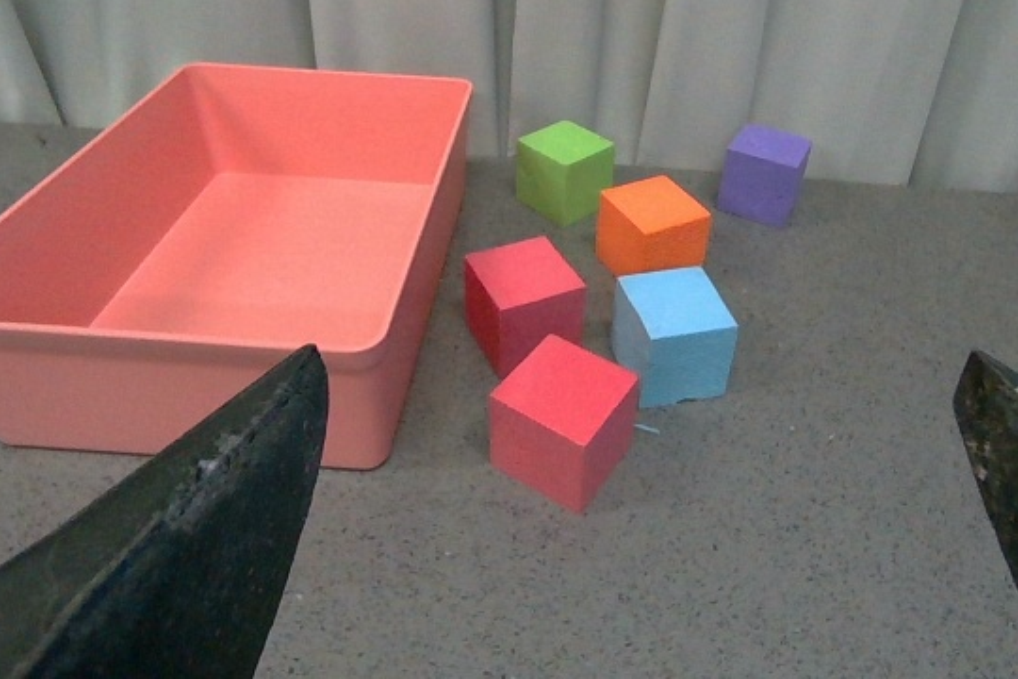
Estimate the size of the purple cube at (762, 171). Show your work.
Real size ≈ 8.0 cm
Edge pixels: (750, 217), (775, 130)
Size in pixels = √((775 − 750)² + (217 − 130)²) = 91 px
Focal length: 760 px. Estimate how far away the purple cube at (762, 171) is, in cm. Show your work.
Distance = focal length × real size ÷ size in pixels = 760 × 8.0 ÷ 91 = 66.8 cm
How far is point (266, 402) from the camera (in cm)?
8.4
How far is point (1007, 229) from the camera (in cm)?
67.7
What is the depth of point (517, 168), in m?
0.657
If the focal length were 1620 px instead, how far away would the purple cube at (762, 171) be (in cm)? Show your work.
Distance = focal length × real size ÷ size in pixels = 1620 × 8.0 ÷ 91 = 142.4 cm
